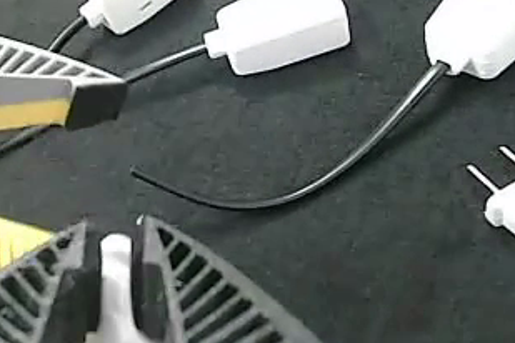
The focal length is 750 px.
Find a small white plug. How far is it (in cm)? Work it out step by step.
Pixel: (280, 25)
Endpoints: (207, 49), (343, 4)
Span in pixels = sqrt((343 - 207)**2 + (49 - 4)**2) = 143 px
Real span ~ 6.1 cm
Distance from the camera = focal length * real span / span in pixels = 750 * 6.1 / 143 = 32.0 cm
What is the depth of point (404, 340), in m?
0.24
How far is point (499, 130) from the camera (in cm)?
27.2
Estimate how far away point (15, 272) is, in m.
0.11
